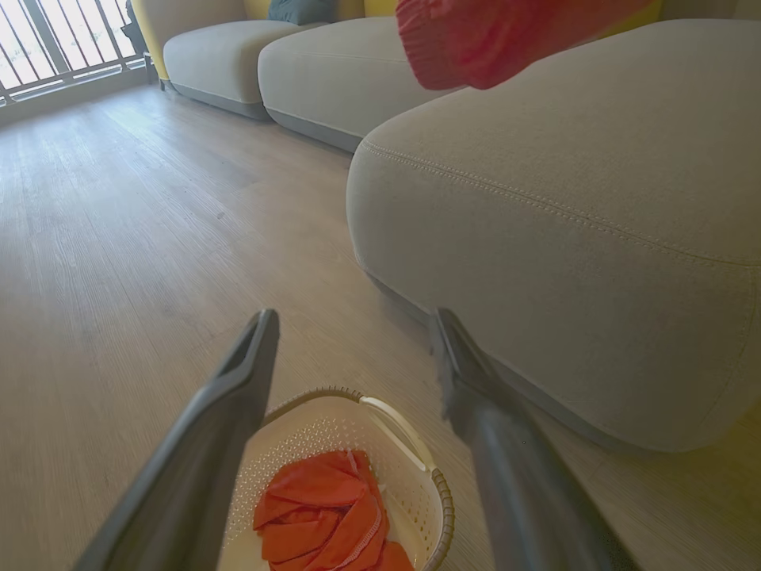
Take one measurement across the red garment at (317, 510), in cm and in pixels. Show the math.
Physical span ≈ 16.0 cm
Edges: (254, 510), (385, 510)
Span in pixels = 385 - 254 = 131 px
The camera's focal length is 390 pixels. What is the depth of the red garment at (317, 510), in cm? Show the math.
Distance from the camera = focal length · physical span / span in pixels = 390 · 16.0 / 131 = 47.6 cm
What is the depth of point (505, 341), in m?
0.489
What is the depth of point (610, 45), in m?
0.697
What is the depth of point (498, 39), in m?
0.170
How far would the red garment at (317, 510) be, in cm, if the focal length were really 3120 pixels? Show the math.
Distance from the camera = focal length · physical span / span in pixels = 3120 · 16.0 / 131 = 381.1 cm
